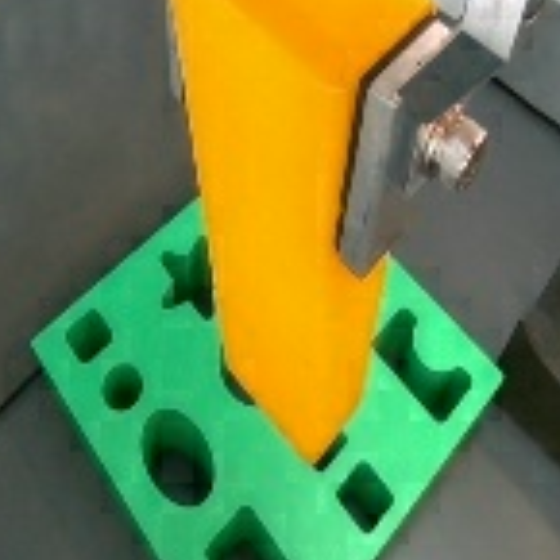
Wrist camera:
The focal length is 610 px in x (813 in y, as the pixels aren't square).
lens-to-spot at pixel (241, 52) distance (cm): 13.1
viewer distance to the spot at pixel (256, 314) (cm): 20.3
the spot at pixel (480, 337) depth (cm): 48.7
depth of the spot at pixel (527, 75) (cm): 62.7
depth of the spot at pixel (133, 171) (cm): 48.3
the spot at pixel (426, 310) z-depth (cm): 43.7
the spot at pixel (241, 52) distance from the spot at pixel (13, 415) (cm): 37.2
